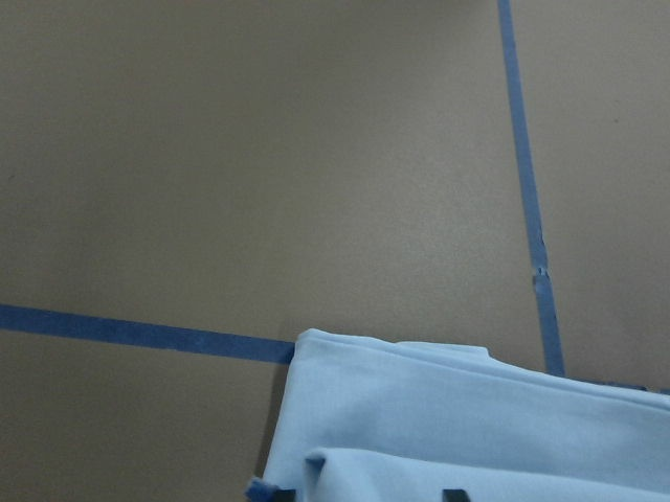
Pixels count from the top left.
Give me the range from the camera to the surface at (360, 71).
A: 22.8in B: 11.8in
B: 11.8in
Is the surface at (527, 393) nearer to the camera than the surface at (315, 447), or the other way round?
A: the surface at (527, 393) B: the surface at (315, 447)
B: the surface at (315, 447)
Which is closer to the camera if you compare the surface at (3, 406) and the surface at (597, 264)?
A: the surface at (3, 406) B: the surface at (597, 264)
A: the surface at (3, 406)
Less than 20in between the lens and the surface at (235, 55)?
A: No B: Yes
B: Yes
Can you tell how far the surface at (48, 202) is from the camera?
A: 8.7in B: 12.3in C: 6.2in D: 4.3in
A: 8.7in
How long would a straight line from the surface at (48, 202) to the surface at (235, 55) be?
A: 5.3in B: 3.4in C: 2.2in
A: 5.3in
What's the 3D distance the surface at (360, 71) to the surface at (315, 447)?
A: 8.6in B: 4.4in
A: 8.6in
